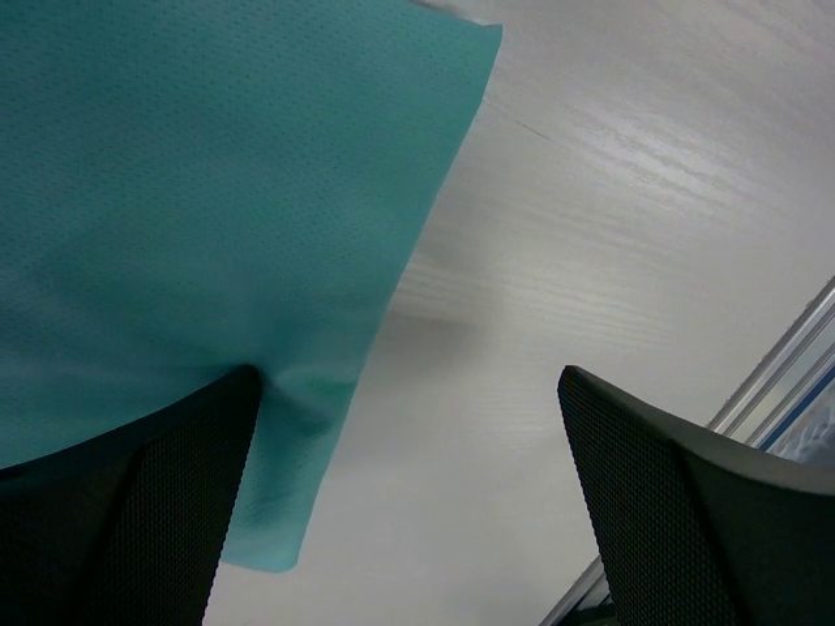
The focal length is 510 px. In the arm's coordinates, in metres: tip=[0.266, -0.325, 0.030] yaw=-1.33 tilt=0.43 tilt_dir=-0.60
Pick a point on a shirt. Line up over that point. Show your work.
Shirt: pixel (196, 197)
Where the gripper would land: (389, 344)
Error right in the image ≈ -0.045 m
Error up in the image ≈ 0.060 m
Image right, in the arm's axes = (cos(yaw), sin(yaw)) = (cos(-1.33), sin(-1.33)) = (0.238, -0.971)
Image up, in the arm's axes = (-sin(yaw), cos(yaw)) = (0.971, 0.238)
Move = error right · image right + error up · image up = -0.045 · (0.238, -0.971) + 0.060 · (0.971, 0.238) = (0.048, 0.058) m
Goal = tip + move = (0.266, -0.325) + (0.048, 0.058) = (0.314, -0.267) m
Length of the move = √(0.048² + 0.058²) = 0.075 m
Lined up already (within 0.02 m)? 0.075 ≥ 0.02, so no
